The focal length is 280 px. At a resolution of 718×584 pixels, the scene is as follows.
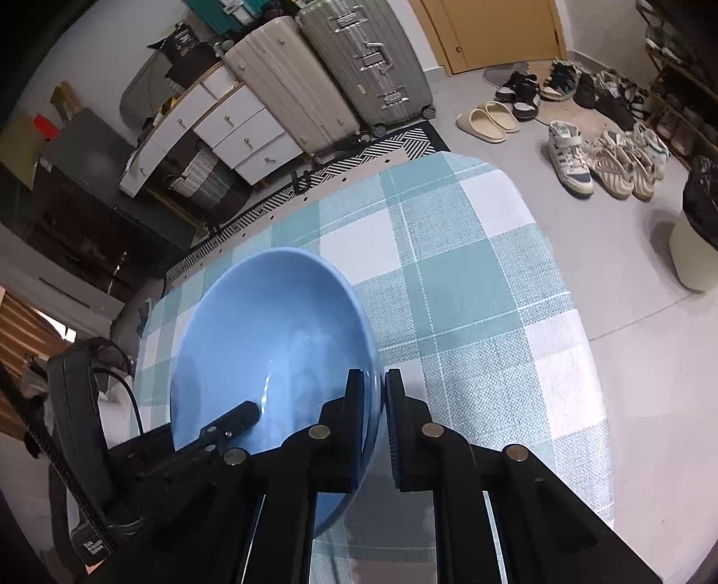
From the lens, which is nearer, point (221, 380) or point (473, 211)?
point (221, 380)

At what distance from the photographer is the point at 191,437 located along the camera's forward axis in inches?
5.90

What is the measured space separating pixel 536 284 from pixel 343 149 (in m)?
1.25

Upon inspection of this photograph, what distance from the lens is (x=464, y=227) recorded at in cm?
21.1

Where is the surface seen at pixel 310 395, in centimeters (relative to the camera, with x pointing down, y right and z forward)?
(6.4, -4.7, 19.9)

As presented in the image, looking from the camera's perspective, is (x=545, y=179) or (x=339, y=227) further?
(x=545, y=179)

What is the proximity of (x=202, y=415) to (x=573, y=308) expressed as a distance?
10.87 inches

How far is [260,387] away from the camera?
0.20 metres

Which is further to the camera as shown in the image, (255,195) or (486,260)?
(255,195)

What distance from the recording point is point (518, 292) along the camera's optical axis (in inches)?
6.81

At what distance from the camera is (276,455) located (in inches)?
2.83

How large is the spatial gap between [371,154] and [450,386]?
115.8 centimetres

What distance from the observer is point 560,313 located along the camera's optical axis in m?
0.15

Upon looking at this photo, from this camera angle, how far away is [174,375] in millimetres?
164

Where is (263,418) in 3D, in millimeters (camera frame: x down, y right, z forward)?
(85, -86, 197)

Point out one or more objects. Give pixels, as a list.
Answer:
- white bin [693,243]

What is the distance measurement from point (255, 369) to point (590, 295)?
0.71 meters

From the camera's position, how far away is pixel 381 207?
10.26 inches
